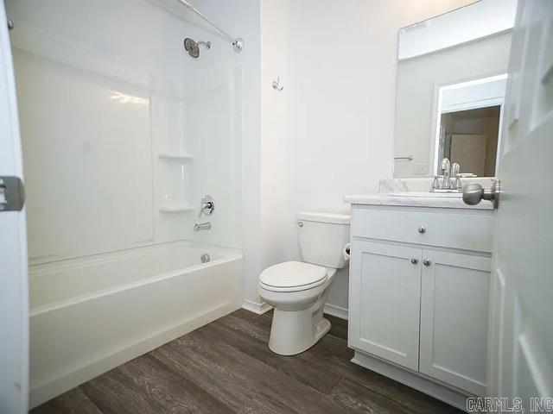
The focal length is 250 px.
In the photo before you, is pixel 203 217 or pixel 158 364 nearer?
pixel 158 364

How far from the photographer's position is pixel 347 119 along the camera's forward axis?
1850 mm

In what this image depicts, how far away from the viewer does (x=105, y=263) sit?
75.8 inches

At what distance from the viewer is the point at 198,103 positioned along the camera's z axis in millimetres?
2311

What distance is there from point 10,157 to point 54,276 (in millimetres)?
1192

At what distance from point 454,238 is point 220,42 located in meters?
2.15

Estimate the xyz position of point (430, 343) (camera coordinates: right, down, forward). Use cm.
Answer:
(66, 58, 108)

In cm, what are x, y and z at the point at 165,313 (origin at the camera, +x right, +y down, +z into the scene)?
(-68, 66, 157)

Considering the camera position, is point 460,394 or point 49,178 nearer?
point 460,394

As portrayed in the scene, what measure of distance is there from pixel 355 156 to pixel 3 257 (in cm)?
184

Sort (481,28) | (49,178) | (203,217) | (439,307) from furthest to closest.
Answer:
(203,217), (49,178), (481,28), (439,307)

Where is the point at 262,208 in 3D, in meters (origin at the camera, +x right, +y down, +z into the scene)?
(-0.11, 0.01, 1.95)

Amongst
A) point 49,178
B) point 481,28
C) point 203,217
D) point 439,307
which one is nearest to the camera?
point 439,307

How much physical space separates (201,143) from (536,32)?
7.43 ft

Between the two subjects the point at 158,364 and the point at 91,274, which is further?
the point at 91,274

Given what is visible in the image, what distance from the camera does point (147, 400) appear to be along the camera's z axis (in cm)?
115

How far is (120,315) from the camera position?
53.8 inches

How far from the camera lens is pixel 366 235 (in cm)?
125

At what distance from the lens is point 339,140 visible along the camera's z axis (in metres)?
1.90

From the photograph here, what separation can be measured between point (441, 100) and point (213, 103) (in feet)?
5.53

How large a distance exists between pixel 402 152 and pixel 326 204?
2.09 ft

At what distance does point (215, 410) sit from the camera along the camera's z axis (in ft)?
3.63

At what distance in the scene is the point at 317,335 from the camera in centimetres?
164
